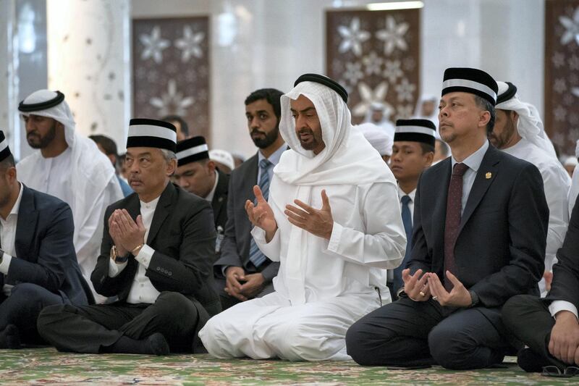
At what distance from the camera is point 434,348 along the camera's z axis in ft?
26.5

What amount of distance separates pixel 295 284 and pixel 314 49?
15.5 metres

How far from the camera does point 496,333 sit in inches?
321

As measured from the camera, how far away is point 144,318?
30.8 ft

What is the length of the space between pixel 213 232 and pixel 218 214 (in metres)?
2.18

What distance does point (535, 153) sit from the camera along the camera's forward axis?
10.3 m

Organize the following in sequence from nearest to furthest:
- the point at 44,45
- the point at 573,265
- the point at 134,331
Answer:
the point at 573,265, the point at 134,331, the point at 44,45

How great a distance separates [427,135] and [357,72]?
12824 millimetres

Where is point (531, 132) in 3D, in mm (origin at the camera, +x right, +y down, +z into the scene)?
(1272, -319, 10472)

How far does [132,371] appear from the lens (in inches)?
313

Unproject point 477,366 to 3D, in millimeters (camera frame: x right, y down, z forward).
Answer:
(767, 707, 8140)

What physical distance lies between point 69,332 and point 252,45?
15.2m

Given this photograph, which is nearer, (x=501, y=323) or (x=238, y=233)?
(x=501, y=323)

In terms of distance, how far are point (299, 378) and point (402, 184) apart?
12.9 ft

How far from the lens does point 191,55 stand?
81.9 ft

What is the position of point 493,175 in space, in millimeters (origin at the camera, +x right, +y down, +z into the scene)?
(863, -74, 8439)

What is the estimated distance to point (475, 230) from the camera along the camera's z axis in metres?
8.42

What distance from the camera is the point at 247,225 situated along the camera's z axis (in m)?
11.1

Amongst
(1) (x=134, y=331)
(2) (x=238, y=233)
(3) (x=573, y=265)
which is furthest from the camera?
(2) (x=238, y=233)

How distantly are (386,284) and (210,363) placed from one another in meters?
1.68

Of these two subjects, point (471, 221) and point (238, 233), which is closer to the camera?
point (471, 221)

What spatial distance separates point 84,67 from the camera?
599 inches
